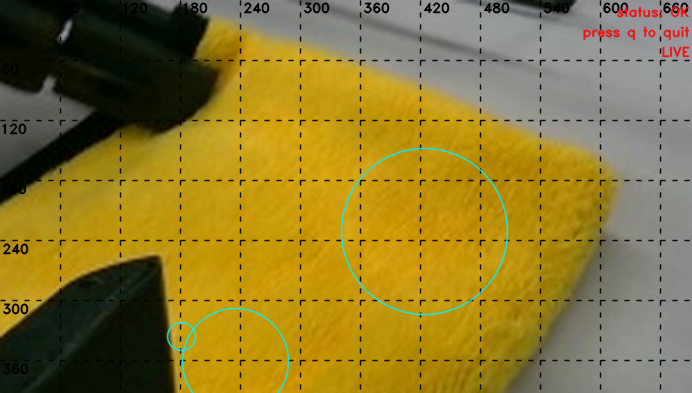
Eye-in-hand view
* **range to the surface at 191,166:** 18.1 centimetres
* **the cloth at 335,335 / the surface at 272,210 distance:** 3.9 centimetres
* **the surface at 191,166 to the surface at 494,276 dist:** 8.7 centimetres
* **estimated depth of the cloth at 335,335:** 14.0 centimetres
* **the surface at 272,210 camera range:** 16.6 centimetres
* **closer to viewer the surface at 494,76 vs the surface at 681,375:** the surface at 681,375
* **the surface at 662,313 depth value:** 13.8 centimetres
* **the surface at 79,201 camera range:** 18.6 centimetres
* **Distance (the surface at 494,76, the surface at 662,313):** 8.8 centimetres
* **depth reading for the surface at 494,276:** 13.5 centimetres
